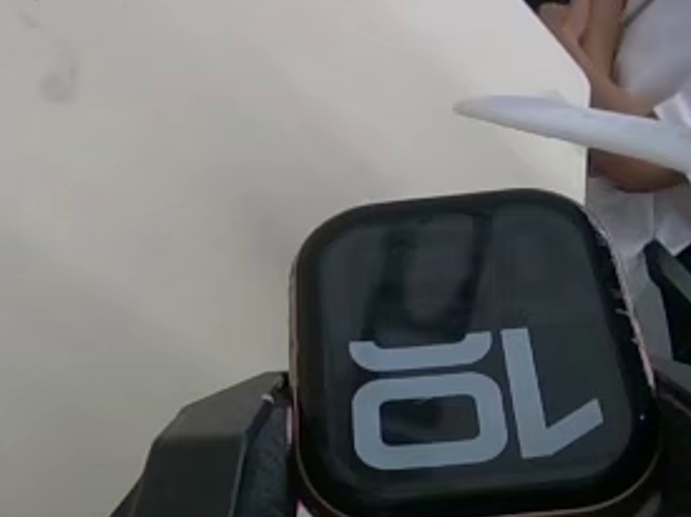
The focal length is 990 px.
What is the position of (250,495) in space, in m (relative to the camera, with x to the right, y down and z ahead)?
(-0.008, 0.019, 0.078)

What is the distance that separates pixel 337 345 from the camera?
0.10 meters

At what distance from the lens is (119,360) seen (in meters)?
0.21

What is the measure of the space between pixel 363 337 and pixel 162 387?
0.404 feet

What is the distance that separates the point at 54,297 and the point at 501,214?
12.5 centimetres

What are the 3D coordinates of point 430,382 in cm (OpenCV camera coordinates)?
(0.8, 1.2, 9.3)

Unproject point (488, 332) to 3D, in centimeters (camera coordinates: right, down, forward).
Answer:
(1.4, 0.7, 9.6)

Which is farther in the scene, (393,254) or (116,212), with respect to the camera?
(116,212)

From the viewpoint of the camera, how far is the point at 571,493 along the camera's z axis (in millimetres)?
84

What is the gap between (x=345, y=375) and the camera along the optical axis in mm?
95

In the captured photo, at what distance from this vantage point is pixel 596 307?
97 mm

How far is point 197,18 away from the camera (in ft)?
0.98

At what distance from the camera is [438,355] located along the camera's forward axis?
0.312 feet

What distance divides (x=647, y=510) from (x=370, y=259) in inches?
1.49

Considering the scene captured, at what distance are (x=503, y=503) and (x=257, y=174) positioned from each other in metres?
0.20

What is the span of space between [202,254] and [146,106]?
44 mm

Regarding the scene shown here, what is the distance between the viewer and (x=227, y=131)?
278mm

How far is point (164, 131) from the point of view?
25.9cm
